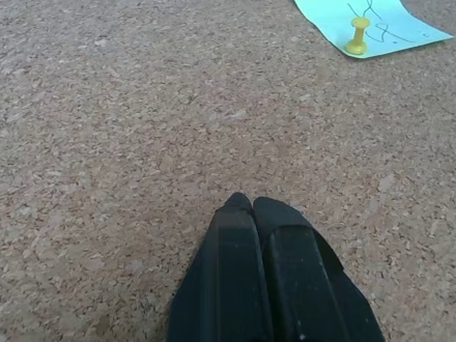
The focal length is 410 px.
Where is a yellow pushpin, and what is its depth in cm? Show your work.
Position in the image: (355, 47)
Edges: (355, 54), (360, 18)
Size in the image = sqrt((360 - 355)^2 + (54 - 18)^2) = 36 px
Actual size ≈ 1.3 cm
Distance = focal length * actual size / size in the image = 410 * 1.3 / 36 = 14.8 cm
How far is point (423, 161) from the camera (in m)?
0.126
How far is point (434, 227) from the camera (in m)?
0.111
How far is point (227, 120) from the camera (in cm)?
13.0
